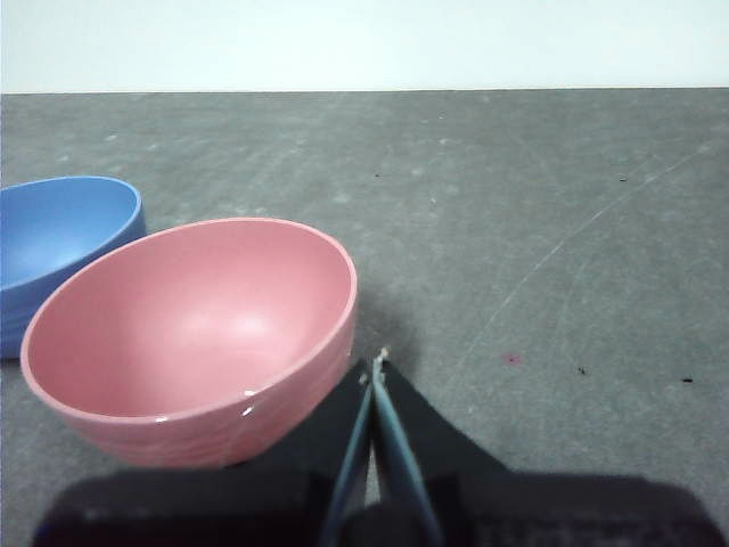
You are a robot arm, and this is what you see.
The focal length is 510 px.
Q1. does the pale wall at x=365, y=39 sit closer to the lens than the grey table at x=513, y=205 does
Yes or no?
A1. No

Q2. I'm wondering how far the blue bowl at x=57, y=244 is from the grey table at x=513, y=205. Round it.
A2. 36 cm

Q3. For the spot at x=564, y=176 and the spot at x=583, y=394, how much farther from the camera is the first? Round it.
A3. 21 cm

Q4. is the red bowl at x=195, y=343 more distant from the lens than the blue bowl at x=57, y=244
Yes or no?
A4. No

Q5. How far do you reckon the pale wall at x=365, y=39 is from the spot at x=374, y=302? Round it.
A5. 53 cm

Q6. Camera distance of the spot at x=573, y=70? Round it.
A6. 71 cm

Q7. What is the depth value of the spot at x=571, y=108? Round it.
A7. 64 cm

